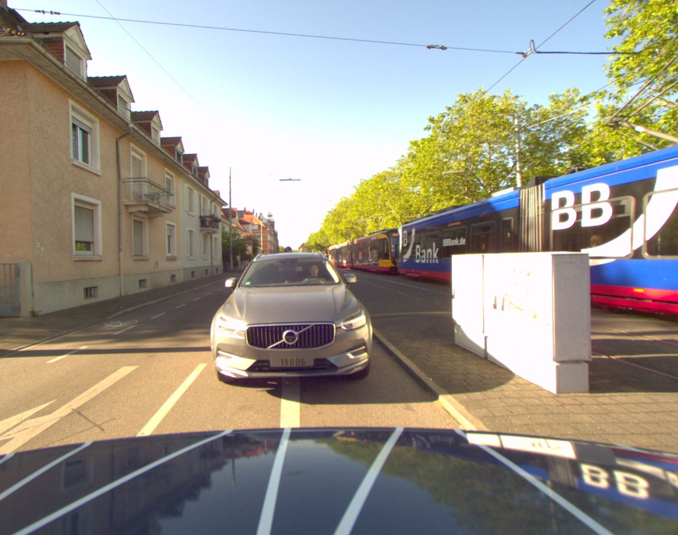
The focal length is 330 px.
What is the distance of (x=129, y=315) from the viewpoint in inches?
380

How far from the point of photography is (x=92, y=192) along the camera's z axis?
10.8 metres

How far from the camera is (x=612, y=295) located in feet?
26.1

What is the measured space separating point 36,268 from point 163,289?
8.83 metres

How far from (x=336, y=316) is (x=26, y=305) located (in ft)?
30.8

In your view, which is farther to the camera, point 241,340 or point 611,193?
point 611,193

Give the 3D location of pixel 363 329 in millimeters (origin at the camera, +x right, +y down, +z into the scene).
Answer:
(236, 708, 3900)

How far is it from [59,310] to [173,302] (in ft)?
13.6

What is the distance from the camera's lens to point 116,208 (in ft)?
41.0

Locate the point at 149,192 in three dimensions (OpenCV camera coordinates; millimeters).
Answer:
(-8510, -3324, 13526)

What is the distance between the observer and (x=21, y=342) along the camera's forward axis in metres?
6.20

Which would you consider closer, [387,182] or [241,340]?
[241,340]

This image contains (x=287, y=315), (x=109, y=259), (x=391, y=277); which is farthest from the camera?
(x=391, y=277)

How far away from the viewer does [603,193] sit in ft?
26.5

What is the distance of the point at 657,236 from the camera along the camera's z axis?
7054 mm

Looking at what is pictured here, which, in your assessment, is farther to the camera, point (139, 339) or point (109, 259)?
point (109, 259)

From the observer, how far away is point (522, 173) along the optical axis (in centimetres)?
3159

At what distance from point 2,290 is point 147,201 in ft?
28.1

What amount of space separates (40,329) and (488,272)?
9.96 metres

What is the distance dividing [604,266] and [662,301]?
1185 mm

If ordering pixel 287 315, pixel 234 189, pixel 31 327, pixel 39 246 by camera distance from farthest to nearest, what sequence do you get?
pixel 234 189 > pixel 39 246 > pixel 31 327 > pixel 287 315

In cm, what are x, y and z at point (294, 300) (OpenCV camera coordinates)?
(-64, 44, 441)

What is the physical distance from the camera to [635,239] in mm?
9821
